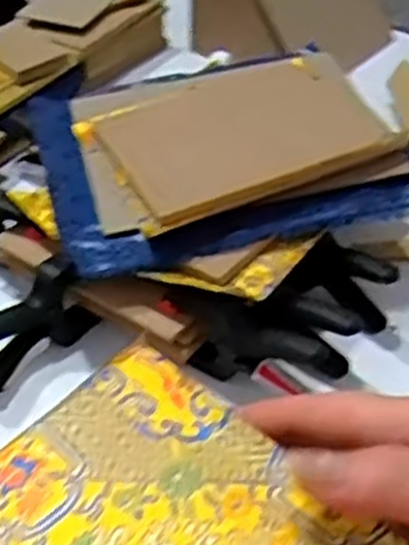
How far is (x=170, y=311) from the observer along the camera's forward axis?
20.05 inches

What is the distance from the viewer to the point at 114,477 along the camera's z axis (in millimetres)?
264

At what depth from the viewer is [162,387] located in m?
0.291

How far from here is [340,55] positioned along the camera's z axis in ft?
3.013

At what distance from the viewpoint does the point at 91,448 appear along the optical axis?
0.895 feet

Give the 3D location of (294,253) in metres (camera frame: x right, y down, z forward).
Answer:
(0.056, -0.011, 0.520)

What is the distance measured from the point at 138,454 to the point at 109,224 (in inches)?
10.96

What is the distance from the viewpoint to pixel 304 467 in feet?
0.800

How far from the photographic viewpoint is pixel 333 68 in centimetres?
65.3

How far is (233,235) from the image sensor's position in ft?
1.706

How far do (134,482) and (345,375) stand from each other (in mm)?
292

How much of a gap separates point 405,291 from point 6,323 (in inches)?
11.06

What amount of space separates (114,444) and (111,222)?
0.900 ft

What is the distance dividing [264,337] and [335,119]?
22.3cm

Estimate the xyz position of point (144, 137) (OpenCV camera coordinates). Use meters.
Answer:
(-0.046, -0.101, 0.631)

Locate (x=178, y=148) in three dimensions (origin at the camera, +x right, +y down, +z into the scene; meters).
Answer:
(-0.021, -0.096, 0.646)

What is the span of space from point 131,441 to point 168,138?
1.310ft

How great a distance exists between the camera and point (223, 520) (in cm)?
25.4
